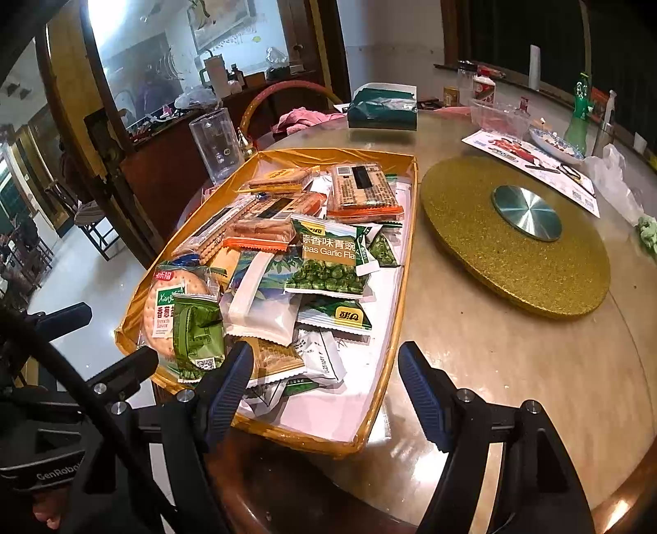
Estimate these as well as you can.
measured depth of the point at (377, 143): 46.1 centimeters.
depth diff the point at (177, 169) - the point at (291, 380): 81.8 centimeters.
the point at (352, 380) depth (from camera): 16.3 centimeters.
distance camera to the point at (489, 334): 19.6 centimeters.
